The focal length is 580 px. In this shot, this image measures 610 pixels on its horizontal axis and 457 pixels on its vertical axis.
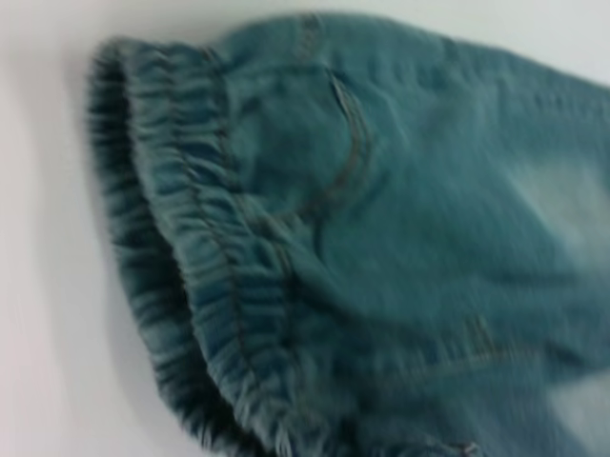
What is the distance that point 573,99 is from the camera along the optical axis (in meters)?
0.452

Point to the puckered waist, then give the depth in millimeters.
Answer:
[191,248], 215 millimeters

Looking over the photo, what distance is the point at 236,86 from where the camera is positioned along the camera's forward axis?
0.251 metres

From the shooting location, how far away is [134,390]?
0.215 meters

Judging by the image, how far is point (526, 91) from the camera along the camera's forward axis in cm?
41.4

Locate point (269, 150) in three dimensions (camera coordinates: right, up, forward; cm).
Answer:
(-1.3, 3.5, 25.5)

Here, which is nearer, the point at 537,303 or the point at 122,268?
the point at 122,268

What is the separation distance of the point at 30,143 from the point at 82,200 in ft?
0.089

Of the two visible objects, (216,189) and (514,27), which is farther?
(514,27)

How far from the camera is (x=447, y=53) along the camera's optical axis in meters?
0.362

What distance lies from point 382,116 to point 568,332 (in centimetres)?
16.7

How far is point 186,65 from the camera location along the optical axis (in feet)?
0.766

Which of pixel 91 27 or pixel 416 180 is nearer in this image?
pixel 91 27

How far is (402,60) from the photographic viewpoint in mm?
329

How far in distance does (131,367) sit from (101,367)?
0.011 m

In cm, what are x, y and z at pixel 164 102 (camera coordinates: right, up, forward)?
(-5.2, 5.1, 22.8)

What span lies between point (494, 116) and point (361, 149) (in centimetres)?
13.9

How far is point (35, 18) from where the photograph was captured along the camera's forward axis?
0.227 metres
